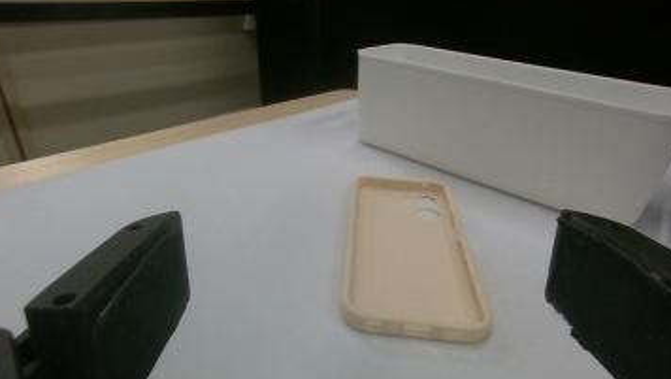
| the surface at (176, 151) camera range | 394 millimetres |
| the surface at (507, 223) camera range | 322 millimetres |
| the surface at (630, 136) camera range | 285 millimetres |
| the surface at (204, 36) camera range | 1588 millimetres |
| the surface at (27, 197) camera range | 306 millimetres |
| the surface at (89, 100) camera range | 1349 millimetres |
